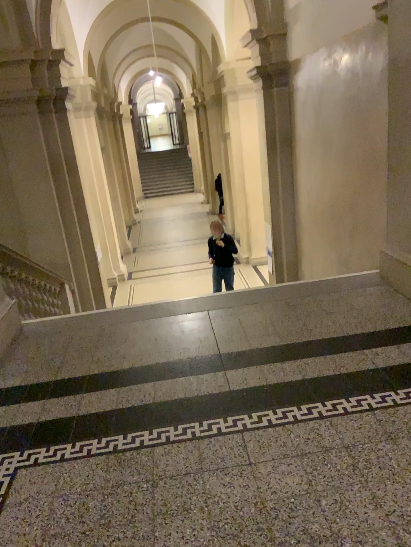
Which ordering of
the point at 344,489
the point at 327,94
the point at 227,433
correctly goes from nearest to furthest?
the point at 344,489 → the point at 227,433 → the point at 327,94

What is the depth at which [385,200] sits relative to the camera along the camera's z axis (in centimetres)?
381

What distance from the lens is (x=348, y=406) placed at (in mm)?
2133

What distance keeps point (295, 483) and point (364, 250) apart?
125 inches

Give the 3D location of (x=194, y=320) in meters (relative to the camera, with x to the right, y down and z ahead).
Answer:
(-0.07, 0.38, 3.28)

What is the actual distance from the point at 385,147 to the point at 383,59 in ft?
3.16

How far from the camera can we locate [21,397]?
255 centimetres

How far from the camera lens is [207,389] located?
2.44 meters

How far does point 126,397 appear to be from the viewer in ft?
7.95

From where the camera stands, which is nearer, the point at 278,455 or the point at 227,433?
the point at 278,455

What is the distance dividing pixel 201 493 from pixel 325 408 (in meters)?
0.73

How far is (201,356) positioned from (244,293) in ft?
3.23

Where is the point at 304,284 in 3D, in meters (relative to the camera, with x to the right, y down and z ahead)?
(0.81, 0.14, 3.69)

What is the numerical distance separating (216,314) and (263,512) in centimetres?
181

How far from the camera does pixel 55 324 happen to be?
3463 mm

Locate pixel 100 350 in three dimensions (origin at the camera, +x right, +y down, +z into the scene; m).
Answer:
(-0.69, 0.55, 3.02)

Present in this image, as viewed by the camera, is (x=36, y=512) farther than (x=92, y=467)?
No

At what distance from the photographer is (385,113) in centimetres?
379

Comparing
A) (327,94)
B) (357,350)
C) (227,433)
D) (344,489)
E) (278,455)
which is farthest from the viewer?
(327,94)

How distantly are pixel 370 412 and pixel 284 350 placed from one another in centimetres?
72

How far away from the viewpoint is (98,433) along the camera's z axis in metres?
2.17

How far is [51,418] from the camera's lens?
7.58 feet
